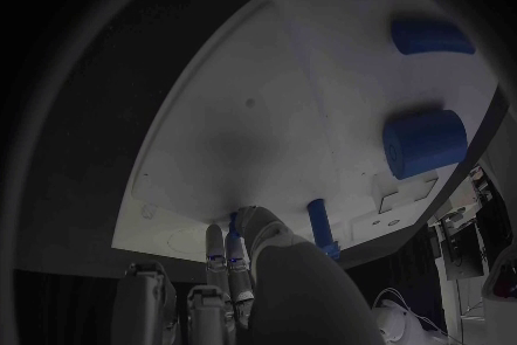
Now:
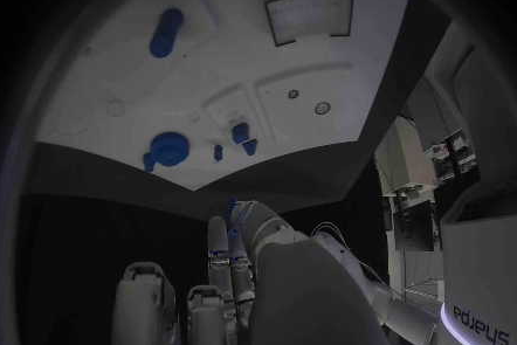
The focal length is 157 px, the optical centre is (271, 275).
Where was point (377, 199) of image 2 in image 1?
[424, 234]
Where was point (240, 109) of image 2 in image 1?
[336, 234]
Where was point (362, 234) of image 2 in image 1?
[413, 273]
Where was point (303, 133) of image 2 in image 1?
[375, 233]
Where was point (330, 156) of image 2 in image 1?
[391, 236]
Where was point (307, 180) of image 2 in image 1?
[368, 251]
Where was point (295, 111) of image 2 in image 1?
[374, 227]
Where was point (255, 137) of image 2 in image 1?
[340, 244]
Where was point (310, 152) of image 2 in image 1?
[376, 239]
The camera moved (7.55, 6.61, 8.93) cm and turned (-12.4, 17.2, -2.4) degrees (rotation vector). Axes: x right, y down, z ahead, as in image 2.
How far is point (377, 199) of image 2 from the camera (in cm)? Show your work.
Same point in image 1: (424, 234)
Lens distortion: too large to triangulate
Depth ≈ 123.3 cm
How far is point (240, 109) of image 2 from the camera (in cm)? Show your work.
Same point in image 1: (336, 234)
Lens distortion: too large to triangulate
Depth ≈ 15.7 cm
